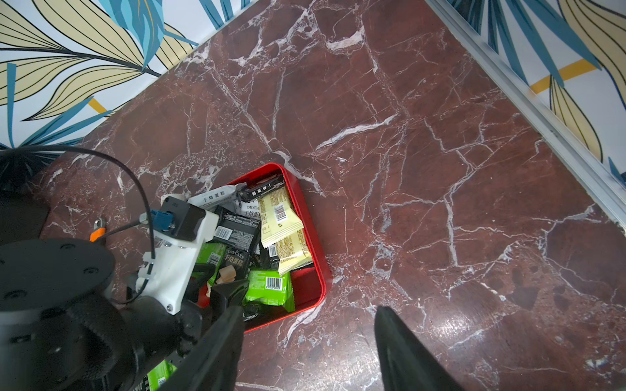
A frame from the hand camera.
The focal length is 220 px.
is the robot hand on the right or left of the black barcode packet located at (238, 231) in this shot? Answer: Right.
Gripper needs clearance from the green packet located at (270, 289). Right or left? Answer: Right.
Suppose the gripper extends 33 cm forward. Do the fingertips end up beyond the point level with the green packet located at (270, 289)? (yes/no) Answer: Yes.
